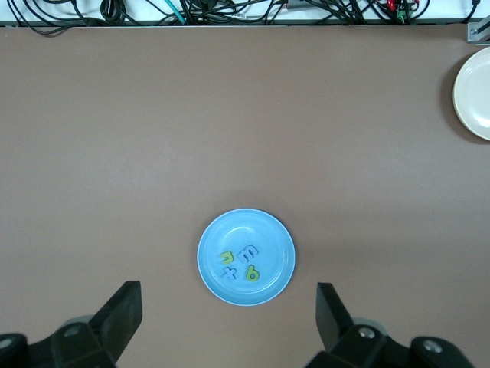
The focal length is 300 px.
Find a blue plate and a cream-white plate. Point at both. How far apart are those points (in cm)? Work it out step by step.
Blue plate: pixel (269, 286), depth ≈ 61.6 cm
Cream-white plate: pixel (476, 93), depth ≈ 62.3 cm
Difference in the image plane ≈ 59.7 cm
Depth difference = 62.3 - 61.6 = 0.7 cm
Total distance = √(difference in the image plane² + depth difference²) = √(59.7² + 0.7²) = 59.7 cm
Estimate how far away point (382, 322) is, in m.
0.63
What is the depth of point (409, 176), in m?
0.63
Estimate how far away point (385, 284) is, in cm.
62.7
